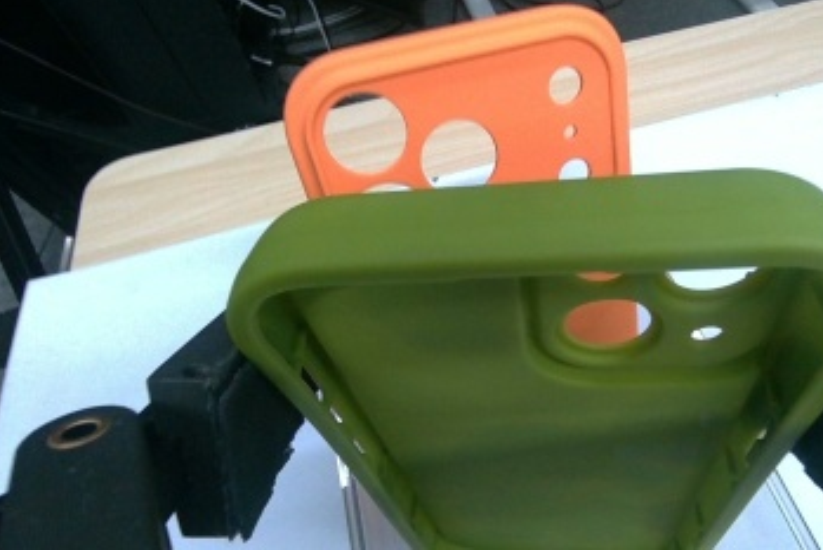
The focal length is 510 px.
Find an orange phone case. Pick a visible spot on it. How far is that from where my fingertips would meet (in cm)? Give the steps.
Where the fingertips would meet: pixel (529, 296), depth ≈ 11.2 cm
Orange phone case: pixel (479, 100), depth ≈ 10.6 cm
Ahead = object depth - fingertip depth = 10.6 - 11.2 = -0.6 cm
Right of the fingertips ≈ -1.1 cm
Down from the fingertips ≈ -4.1 cm
Straight-line distance = √(ahead² + right² + down²) = √((-0.6)² + (-1.1)² + (-4.1)²) = 4.3 cm
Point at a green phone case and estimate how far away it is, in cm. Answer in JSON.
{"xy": [550, 374], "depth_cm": 7.9}
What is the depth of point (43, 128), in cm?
92.8
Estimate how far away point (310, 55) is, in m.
1.380
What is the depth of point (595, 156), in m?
0.116
